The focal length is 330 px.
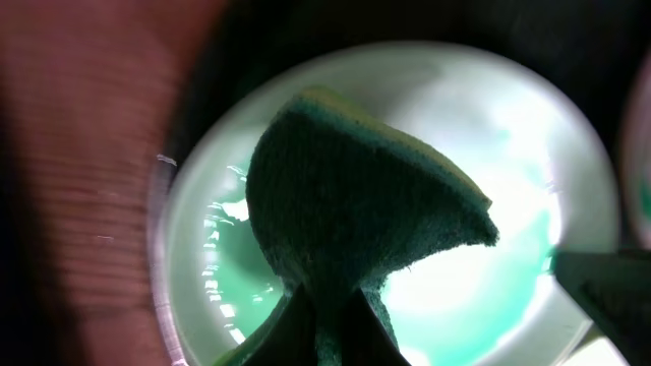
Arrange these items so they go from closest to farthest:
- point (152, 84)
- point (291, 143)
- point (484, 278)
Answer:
point (291, 143)
point (152, 84)
point (484, 278)

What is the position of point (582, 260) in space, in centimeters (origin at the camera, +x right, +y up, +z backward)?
(10.8, -3.3, -13.9)

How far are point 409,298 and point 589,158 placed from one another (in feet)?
0.329

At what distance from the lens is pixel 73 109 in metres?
0.126

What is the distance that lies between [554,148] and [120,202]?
0.187 m

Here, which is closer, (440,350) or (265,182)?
(265,182)

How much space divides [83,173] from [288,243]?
0.337ft

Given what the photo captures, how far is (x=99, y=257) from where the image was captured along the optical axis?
0.484ft

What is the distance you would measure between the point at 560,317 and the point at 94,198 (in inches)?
8.86

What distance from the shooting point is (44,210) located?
0.455 ft

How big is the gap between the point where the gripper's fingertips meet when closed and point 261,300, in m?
0.068

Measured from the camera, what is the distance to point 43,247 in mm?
144

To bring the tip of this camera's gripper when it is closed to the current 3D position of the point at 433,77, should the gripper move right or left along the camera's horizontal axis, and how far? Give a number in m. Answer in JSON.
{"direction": "right", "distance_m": 0.041}

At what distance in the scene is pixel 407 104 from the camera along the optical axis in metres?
0.131

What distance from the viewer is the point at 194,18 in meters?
0.119

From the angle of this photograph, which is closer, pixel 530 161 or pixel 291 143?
pixel 291 143

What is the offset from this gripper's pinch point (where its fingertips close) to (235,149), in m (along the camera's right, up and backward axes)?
(-0.036, 0.047, -0.036)

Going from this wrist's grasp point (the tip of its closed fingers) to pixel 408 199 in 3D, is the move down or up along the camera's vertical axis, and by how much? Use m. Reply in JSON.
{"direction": "up", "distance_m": 0.030}

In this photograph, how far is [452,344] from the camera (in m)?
0.170

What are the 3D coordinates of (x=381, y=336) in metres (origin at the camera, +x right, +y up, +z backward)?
(0.010, -0.029, -0.063)

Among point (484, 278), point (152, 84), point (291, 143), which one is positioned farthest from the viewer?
point (484, 278)

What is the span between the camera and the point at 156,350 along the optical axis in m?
0.167

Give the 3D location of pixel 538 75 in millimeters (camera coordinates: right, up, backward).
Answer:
(84, 43, -130)

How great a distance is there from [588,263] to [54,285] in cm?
23.5

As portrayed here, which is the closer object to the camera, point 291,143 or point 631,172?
point 291,143

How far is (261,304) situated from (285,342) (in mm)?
98

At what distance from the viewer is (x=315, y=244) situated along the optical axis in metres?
0.087
